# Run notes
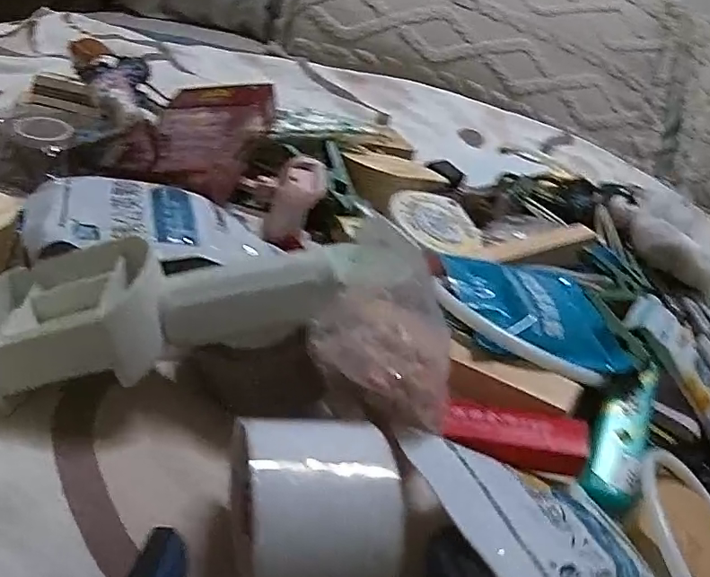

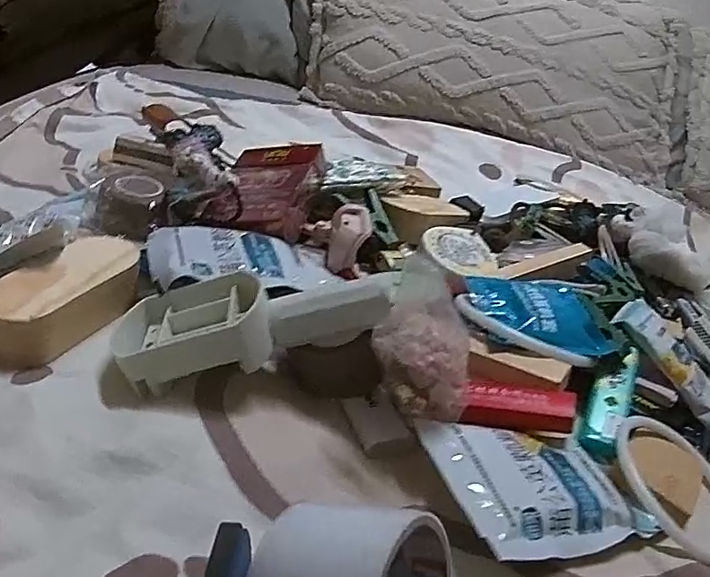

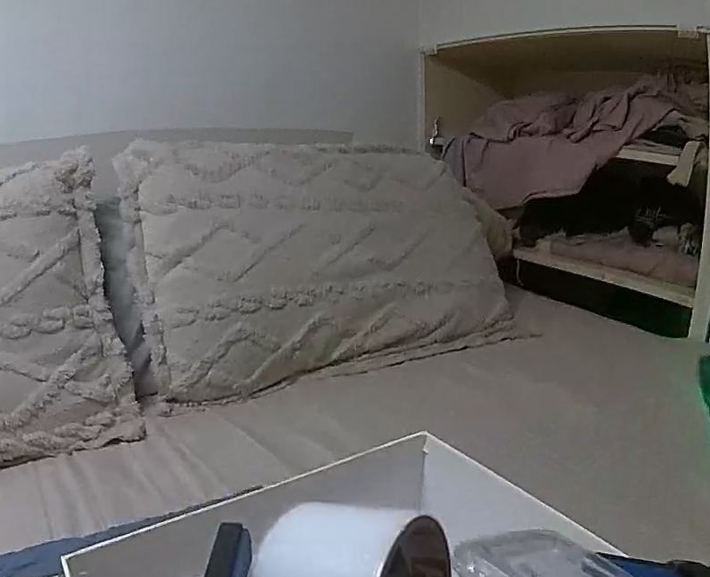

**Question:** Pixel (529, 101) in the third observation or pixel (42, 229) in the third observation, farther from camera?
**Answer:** It's pixel (529, 101) in the third observation.

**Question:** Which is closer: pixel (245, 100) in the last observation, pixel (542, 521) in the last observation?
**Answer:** pixel (542, 521) in the last observation

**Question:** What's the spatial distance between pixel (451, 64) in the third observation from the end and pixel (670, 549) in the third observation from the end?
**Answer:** They're about 781mm apart.

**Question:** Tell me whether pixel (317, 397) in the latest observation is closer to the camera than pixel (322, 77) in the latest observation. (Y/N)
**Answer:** Y

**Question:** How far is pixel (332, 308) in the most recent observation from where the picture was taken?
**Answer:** About 819mm from the camera.

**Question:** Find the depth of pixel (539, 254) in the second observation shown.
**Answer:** 356mm, roughly.

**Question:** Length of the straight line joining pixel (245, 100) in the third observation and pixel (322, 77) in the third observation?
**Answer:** Around 212mm.

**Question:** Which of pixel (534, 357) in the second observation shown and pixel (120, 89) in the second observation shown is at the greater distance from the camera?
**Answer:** That would be pixel (120, 89) in the second observation shown.

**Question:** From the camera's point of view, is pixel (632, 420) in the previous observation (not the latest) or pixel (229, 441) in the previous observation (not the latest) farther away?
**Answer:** I'd go with pixel (632, 420) in the previous observation (not the latest).

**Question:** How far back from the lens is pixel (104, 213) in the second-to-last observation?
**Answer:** Maybe 296mm.

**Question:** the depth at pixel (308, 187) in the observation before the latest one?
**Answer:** Approximately 327mm.

